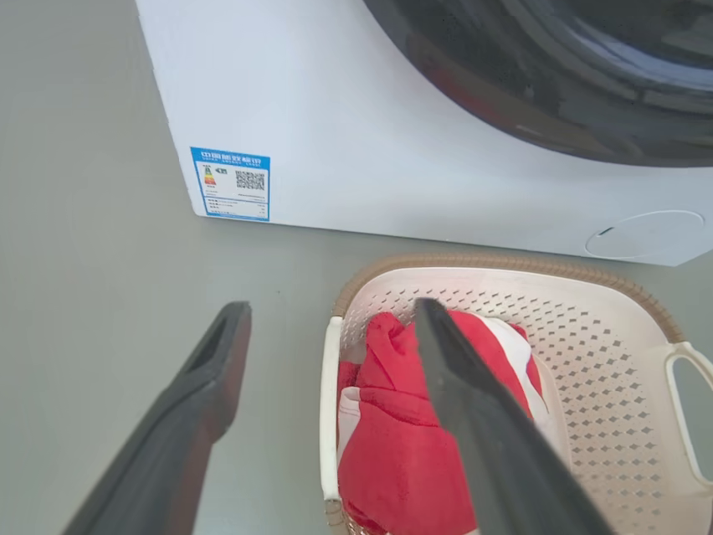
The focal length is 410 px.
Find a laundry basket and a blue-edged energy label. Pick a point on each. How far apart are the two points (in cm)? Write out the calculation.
Laundry basket: at (598, 363), depth ≈ 38.3 cm
Blue-edged energy label: at (231, 183), depth ≈ 41.8 cm
Gap in the image plane ≈ 39.9 cm
Depth gap = 41.8 − 38.3 = 3.5 cm
Distance = √(gap in the image plane² + depth gap²) = √(39.9² + 3.5²) = 40.1 cm
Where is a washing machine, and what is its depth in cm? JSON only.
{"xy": [349, 131], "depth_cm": 33.1}
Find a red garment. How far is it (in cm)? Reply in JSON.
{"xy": [390, 456], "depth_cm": 34.3}
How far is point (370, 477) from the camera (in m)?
0.339
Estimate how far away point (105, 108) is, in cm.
54.6
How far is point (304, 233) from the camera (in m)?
0.511
